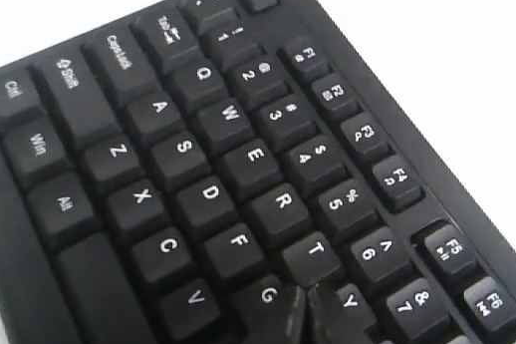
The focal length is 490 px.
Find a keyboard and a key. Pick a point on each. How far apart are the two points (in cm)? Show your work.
Keyboard: pixel (196, 155), depth ≈ 16.1 cm
Key: pixel (106, 308), depth ≈ 14.3 cm
Gap in the image plane ≈ 5.1 cm
Depth gap = 16.1 − 14.3 = 1.8 cm
Total distance = √(gap in the image plane² + depth gap²) = √(5.1² + 1.8²) = 5.4 cm
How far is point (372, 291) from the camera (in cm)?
14.7
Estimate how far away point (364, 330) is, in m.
0.142
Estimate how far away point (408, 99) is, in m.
0.200
